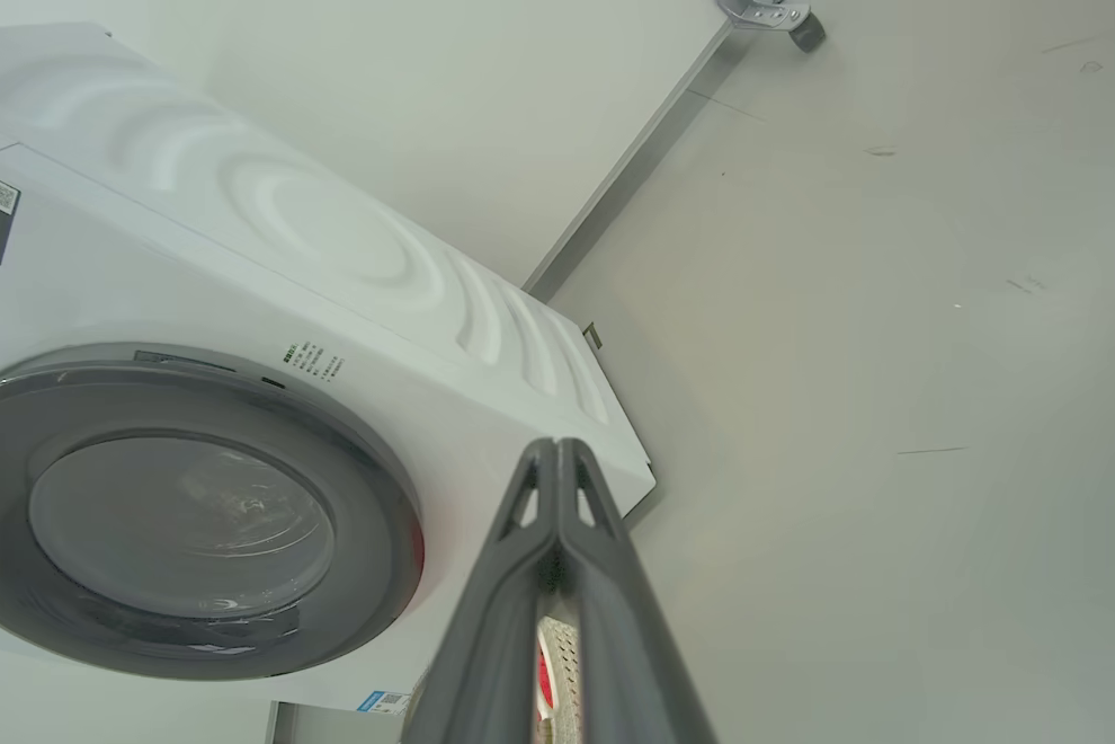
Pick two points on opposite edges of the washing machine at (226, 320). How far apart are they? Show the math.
Physical span ≈ 65.8 cm
Endpoints: (175, 677), (255, 125)
Span in pixels = √((255 - 175)² + (677 - 125)²) = 558 px
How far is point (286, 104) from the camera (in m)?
0.915
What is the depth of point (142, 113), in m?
0.553
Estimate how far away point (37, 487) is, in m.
0.479
